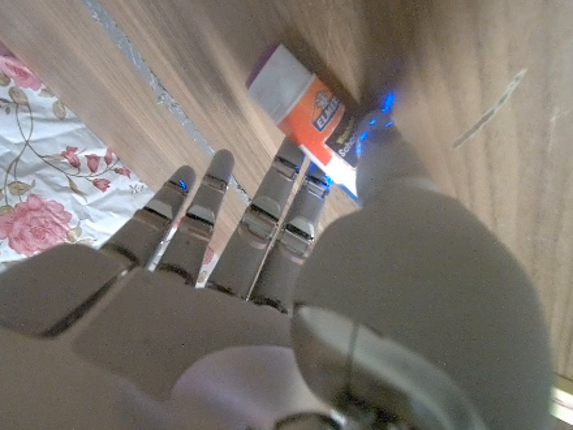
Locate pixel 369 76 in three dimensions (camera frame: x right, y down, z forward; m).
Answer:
(0.034, -0.054, 0.129)

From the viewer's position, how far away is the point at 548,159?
122 mm

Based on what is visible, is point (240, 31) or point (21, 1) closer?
point (240, 31)

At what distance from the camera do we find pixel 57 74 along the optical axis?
299 mm

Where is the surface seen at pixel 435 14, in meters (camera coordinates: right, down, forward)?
(0.047, -0.060, 0.102)

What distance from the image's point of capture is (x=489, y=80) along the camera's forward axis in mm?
110

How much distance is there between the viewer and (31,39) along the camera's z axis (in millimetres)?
263

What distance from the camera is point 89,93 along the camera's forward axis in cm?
29.0

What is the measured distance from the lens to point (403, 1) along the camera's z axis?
0.103 m

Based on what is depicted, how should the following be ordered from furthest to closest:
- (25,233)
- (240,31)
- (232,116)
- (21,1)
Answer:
(25,233) → (21,1) → (232,116) → (240,31)

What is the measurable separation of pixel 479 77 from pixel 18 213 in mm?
481

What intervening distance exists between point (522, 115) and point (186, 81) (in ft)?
0.579

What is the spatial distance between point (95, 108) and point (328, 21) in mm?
313

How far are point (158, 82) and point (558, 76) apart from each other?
0.710ft

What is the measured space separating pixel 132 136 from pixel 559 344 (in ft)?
1.346

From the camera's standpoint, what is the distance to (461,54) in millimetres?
107

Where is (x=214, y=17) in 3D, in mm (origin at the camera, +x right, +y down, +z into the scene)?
(-37, -91, 143)

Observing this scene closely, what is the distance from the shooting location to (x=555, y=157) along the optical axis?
0.120 m

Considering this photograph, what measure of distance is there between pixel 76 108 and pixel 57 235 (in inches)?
6.53

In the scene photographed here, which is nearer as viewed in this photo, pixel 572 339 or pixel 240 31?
pixel 240 31

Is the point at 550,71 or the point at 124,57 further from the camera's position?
the point at 124,57

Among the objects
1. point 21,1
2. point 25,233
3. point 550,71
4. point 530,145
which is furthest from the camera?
point 25,233

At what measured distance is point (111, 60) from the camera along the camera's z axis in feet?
0.719
